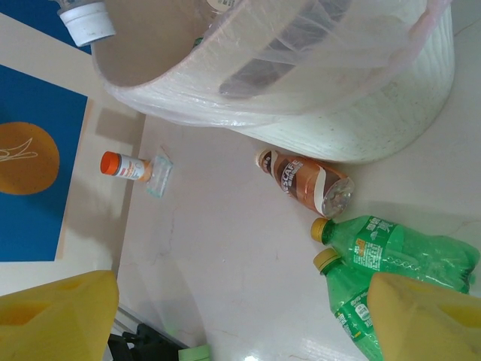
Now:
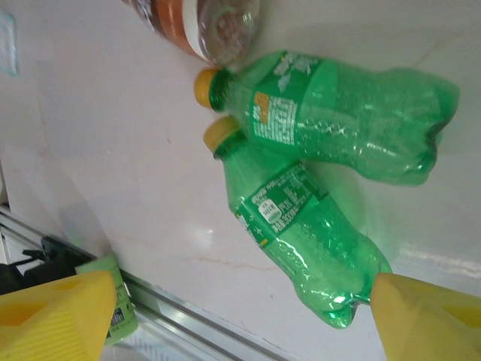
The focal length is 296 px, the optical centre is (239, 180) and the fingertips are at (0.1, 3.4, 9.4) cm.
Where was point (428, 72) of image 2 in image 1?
[460, 240]
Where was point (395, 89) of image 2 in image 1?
[441, 247]
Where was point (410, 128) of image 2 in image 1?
[452, 270]
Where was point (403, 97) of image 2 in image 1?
[446, 252]
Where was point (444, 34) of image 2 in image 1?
[467, 219]
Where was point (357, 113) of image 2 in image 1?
[418, 257]
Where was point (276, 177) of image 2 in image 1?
[367, 290]
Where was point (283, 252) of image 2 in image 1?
[372, 343]
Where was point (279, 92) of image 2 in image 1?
[371, 240]
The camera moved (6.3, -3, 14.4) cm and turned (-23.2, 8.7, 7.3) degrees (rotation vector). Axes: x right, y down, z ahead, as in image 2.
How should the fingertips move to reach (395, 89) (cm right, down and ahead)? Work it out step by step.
Same point in image 1: (441, 247)
Lens distortion: small, but there's too little parallax to triangulate reliably
Depth ≈ 14.6 cm
Right of the camera = (x − centre x) × depth ÷ focal length = (395 − 239) × 14.6 ÷ 296 = 7.7 cm
Down from the camera = (y − centre y) × depth ÷ focal length = (89 − 180) × 14.6 ÷ 296 = -4.5 cm
From the fingertips = (right, down, depth) − fingertips = (7.7, -4.5, 14.6) − (0.1, 3.4, 9.4) = (7.6, -7.9, 5.2) cm
Would closing now pinch that exact spot? no
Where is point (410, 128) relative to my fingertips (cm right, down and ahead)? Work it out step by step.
Same point in image 1: (452, 270)
Lens distortion: small, but there's too little parallax to triangulate reliably
Depth ≈ 14.3 cm
Right of the camera = (x − centre x) × depth ÷ focal length = (410 − 239) × 14.3 ÷ 296 = 8.3 cm
Down from the camera = (y − centre y) × depth ÷ focal length = (128 − 180) × 14.3 ÷ 296 = -2.5 cm
From the fingertips = (right, down, depth) − fingertips = (8.3, -2.5, 14.3) − (0.1, 3.4, 9.4) = (8.2, -5.9, 4.9) cm
Would closing now pinch that exact spot? no
